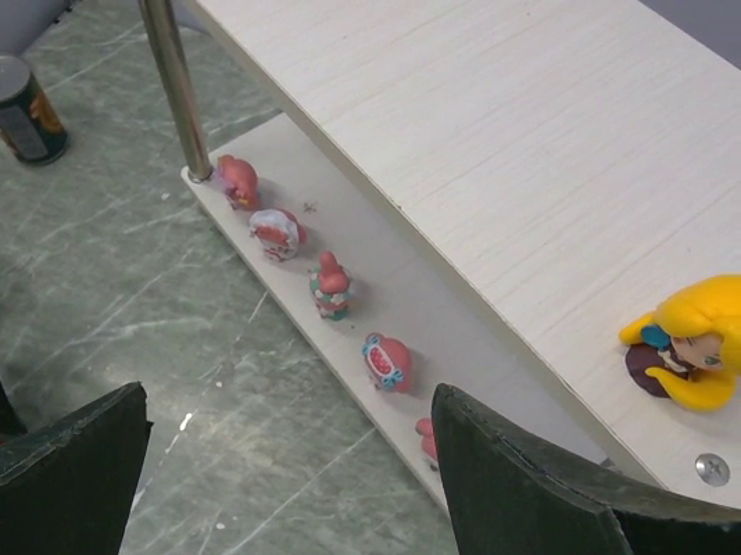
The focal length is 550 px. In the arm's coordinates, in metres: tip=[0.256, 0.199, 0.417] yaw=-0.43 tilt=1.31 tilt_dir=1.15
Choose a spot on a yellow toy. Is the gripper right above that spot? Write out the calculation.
Yellow toy: at (683, 354)
Going straight down, the gripper lands at: (317, 531)
Error right in the picture: about 0.135 m
Error up in the picture: about 0.027 m
Picture right, in the arm's axes = (cos(yaw), sin(yaw)) = (cos(-0.43), sin(-0.43)) = (0.909, -0.417)
Picture up, in the arm's axes = (-sin(yaw), cos(yaw)) = (0.417, 0.909)
Move = error right * picture right + error up * picture up = 0.135 * (0.909, -0.417) + 0.027 * (0.417, 0.909) = (0.134, -0.032) m
Goal = tip + move = (0.256, 0.199) + (0.134, -0.032) = (0.390, 0.167) m
Length of the move = sqrt(0.134^2 + (-0.032)^2) = 0.138 m
Lined up (within 0.02 m)? 0.138 >= 0.02, so no
